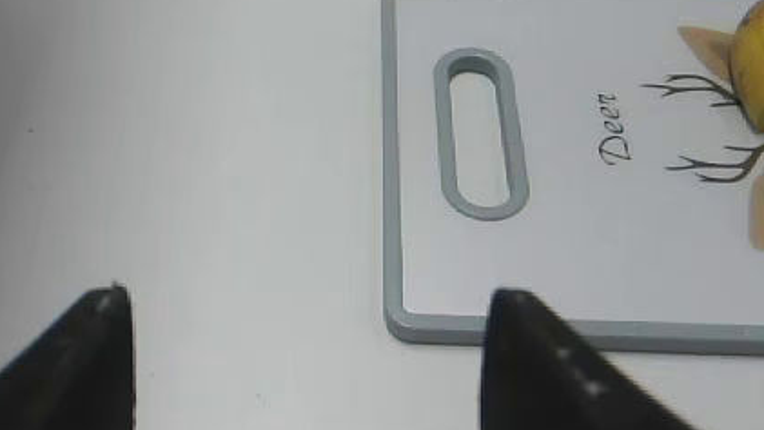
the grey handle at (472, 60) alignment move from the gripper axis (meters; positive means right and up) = 0.09, -0.07
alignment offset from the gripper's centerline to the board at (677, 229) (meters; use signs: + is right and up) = 0.17, -0.12
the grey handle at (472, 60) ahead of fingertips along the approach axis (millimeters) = 360
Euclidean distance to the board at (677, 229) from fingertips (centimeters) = 33
